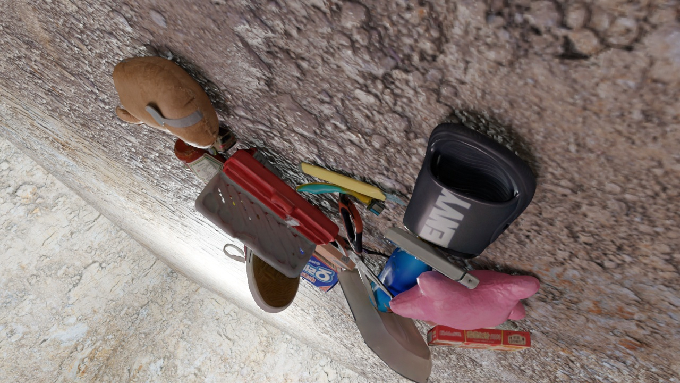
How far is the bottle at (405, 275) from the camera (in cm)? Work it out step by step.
Opposite edges: (378, 309), (425, 262)
Real size across the line of sight ≈ 10.1 cm
Size in the image = sqrt((425 - 378)^2 + (309 - 262)^2) = 66 px
Focal length ≈ 490 px
Distance from the camera = focal length * real size / size in the image = 490 * 10.1 / 66 = 75.0 cm
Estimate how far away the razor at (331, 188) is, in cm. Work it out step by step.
Opposite edges: (302, 184), (384, 208)
Real size across the line of sight ≈ 12.0 cm
Size in the image = sqrt((384 - 302)^2 + (208 - 184)^2) = 85 px
Distance from the camera = focal length * real size / size in the image = 490 * 12.0 / 85 = 69.2 cm
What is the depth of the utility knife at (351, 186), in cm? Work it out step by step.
Opposite edges: (299, 165), (404, 203)
Real size across the line of sight ≈ 15.2 cm
Size in the image = sqrt((404 - 299)^2 + (203 - 165)^2) = 112 px
Distance from the camera = focal length * real size / size in the image = 490 * 15.2 / 112 = 66.5 cm
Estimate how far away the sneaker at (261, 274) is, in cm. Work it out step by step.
Opposite edges: (223, 250), (297, 292)
Real size across the line of sight ≈ 14.6 cm
Size in the image = sqrt((297 - 223)^2 + (292 - 250)^2) = 85 px
Distance from the camera = focal length * real size / size in the image = 490 * 14.6 / 85 = 84.2 cm
